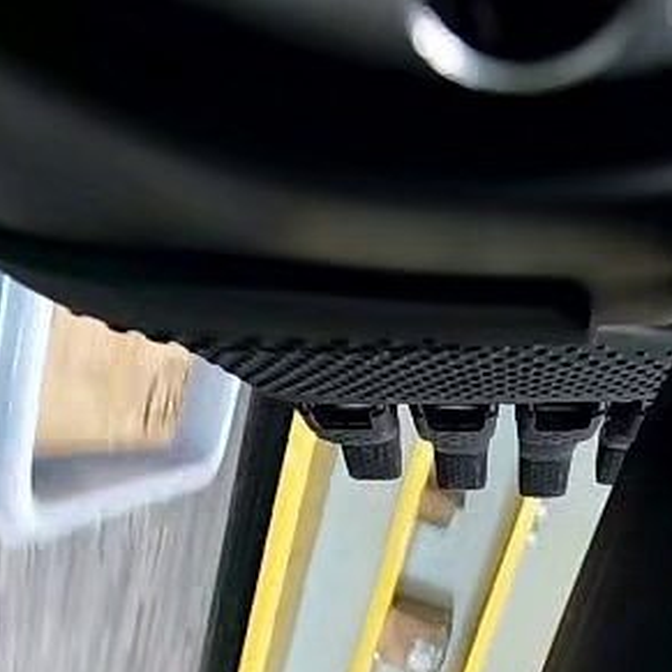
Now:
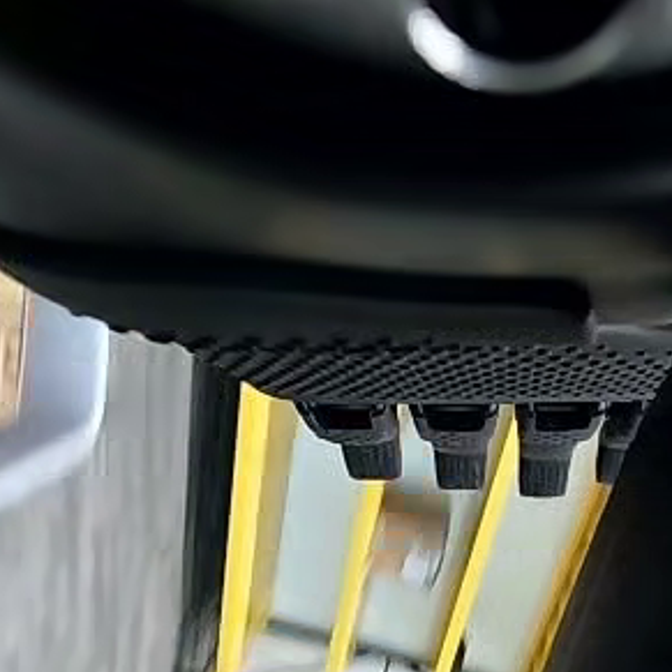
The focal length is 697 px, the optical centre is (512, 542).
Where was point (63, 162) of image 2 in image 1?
on the gripper
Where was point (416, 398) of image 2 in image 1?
on the gripper
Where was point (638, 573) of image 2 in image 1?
on the gripper
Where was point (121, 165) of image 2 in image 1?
on the gripper
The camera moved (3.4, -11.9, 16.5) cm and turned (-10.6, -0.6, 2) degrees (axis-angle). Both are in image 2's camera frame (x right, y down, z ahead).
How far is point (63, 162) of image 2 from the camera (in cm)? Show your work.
Same point in image 1: it moves with the camera, so can't triangulate
Estimated depth ≈ 4.8 cm
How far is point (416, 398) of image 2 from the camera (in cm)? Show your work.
Same point in image 1: it moves with the camera, so can't triangulate
Estimated depth ≈ 10.3 cm
